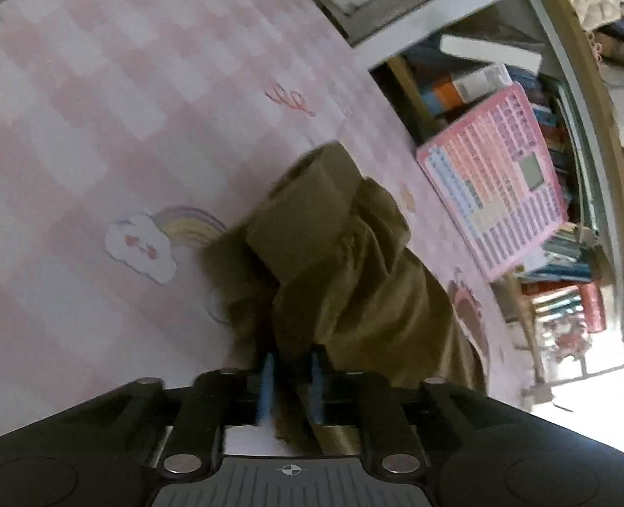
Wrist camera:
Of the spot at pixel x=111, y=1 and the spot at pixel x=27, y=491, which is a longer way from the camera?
spot at pixel x=111, y=1
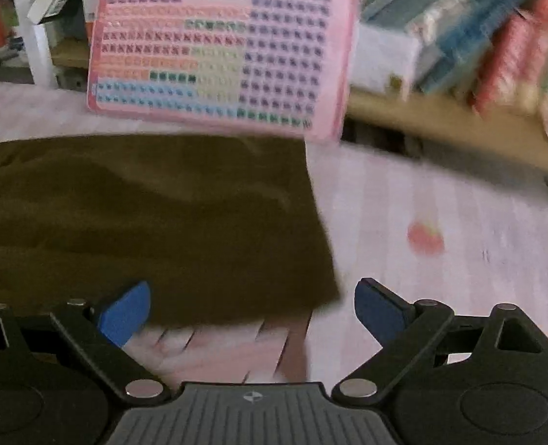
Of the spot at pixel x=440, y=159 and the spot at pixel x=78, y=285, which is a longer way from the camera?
spot at pixel x=440, y=159
